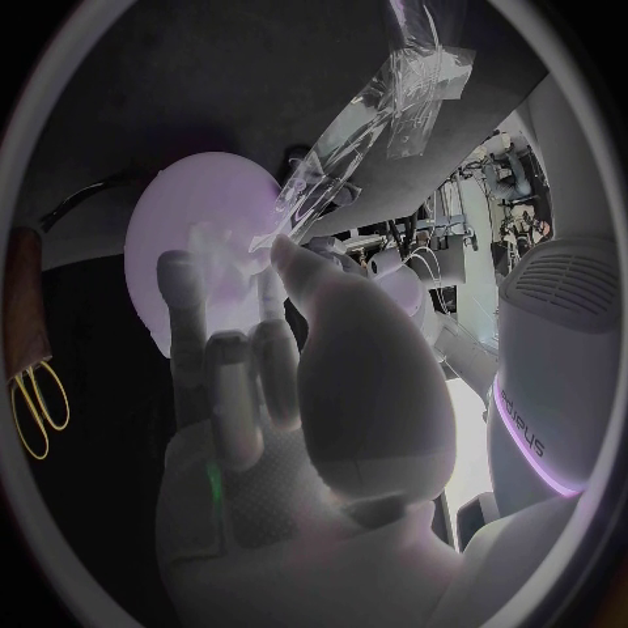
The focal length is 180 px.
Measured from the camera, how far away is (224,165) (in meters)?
0.107

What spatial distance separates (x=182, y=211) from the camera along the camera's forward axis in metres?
0.099

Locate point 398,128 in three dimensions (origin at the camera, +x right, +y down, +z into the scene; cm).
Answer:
(11.0, -18.2, 15.4)

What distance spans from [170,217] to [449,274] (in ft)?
5.030

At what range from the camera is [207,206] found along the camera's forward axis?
0.346 ft

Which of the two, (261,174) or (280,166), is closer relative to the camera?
(261,174)

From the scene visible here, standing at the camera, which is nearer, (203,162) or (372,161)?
(203,162)

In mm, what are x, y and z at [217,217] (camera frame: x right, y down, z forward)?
(-66, -55, 110)

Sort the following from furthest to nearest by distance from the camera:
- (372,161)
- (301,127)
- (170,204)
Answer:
(372,161) > (301,127) > (170,204)

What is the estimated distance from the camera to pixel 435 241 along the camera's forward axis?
1.103m

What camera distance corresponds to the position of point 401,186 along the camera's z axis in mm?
310

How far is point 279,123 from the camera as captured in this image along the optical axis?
0.131 m

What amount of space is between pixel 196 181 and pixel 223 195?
0.023m

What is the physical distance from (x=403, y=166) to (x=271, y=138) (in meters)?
0.228

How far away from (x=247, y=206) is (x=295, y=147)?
10.3 centimetres

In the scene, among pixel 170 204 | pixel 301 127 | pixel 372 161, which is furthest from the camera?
pixel 372 161

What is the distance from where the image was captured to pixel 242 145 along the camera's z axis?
0.142m

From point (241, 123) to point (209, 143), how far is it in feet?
0.113

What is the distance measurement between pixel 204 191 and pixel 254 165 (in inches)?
1.77

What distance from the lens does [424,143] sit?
6.83 inches

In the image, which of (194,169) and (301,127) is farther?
(301,127)

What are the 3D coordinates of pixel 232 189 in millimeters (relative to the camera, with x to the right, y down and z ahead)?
(-57, -74, 111)

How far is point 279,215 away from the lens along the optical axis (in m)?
0.131
